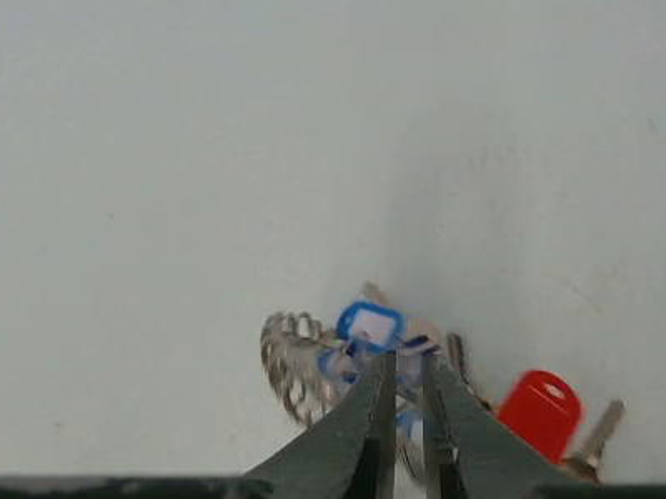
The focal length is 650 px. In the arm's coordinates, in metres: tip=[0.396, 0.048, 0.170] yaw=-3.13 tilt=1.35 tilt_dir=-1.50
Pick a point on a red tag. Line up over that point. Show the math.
Red tag: pixel (541, 408)
Where the gripper would land: (513, 486)
Gap right in the picture ≈ 0.016 m
Gap up in the picture ≈ 0.032 m
Picture right, in the arm's axes = (cos(yaw), sin(yaw)) = (cos(-3.13), sin(-3.13)) = (-1.000, -0.012)
Picture up, in the arm's axes = (-sin(yaw), cos(yaw)) = (0.012, -1.000)
Move = gap right × picture right + gap up × picture up = 0.016 × (-1.000, -0.012) + 0.032 × (0.012, -1.000) = (-0.016, -0.032) m
New position = tip + move = (0.396, 0.048) + (-0.016, -0.032) = (0.380, 0.016) m
Length of the move = √((-0.016)² + (-0.032)²) = 0.036 m
Already lined up (within 0.02 m)? 0.036 ≥ 0.02, so no
